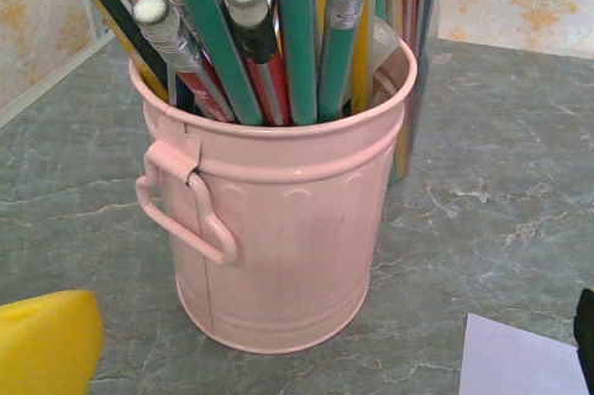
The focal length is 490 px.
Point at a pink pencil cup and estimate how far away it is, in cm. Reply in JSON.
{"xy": [268, 216], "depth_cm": 15.2}
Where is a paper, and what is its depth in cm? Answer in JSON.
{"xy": [521, 380], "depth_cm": 19.7}
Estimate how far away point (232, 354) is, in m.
0.197
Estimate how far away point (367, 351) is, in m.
0.203
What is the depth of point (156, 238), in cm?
24.3
